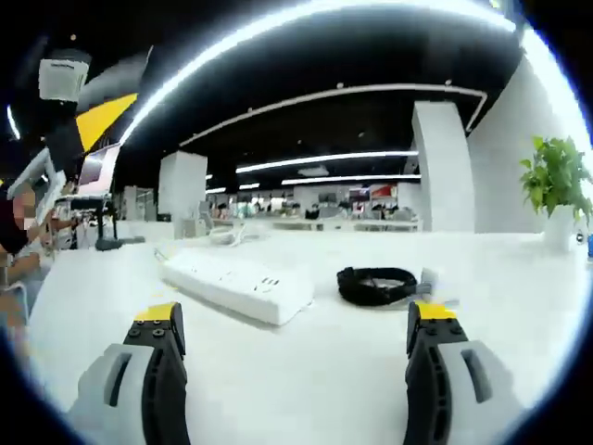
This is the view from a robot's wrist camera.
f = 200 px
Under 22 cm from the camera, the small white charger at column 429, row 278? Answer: yep
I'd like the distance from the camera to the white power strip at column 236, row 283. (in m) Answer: The depth is 0.174 m.
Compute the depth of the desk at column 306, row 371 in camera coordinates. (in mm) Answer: Roughly 90 mm.
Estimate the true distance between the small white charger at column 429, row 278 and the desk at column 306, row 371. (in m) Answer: Estimated: 0.147 m.
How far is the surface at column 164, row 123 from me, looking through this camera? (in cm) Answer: 268.1 cm from the camera.
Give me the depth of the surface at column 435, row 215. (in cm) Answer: I'd estimate 211.0 cm.
